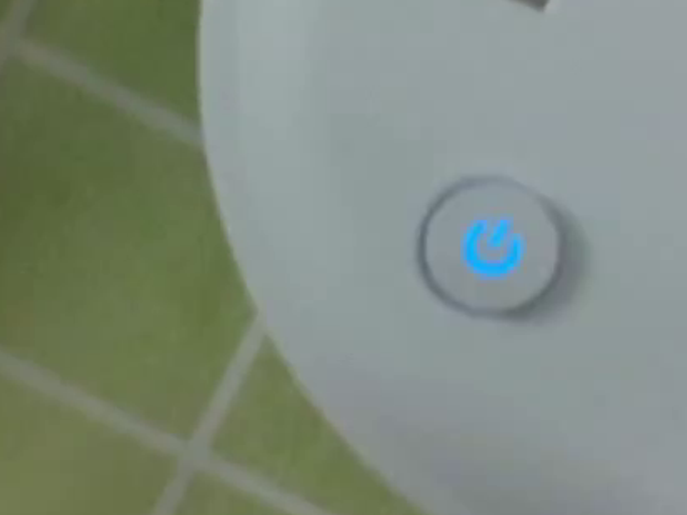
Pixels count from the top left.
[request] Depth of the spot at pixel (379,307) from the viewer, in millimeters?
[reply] 172 millimeters.
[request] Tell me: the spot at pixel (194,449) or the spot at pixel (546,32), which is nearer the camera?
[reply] The spot at pixel (546,32).
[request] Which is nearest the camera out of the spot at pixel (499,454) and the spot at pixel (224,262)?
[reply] The spot at pixel (499,454).
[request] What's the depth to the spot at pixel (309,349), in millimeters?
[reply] 176 millimeters.
